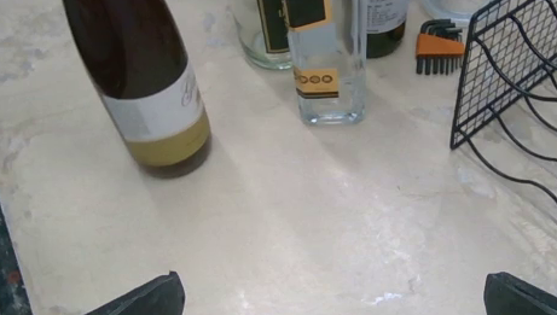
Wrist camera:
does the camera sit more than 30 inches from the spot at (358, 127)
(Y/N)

N

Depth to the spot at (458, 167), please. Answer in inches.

17.8 inches

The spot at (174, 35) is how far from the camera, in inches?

16.0 inches

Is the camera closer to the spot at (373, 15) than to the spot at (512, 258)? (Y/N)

N

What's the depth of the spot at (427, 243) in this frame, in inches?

16.3 inches

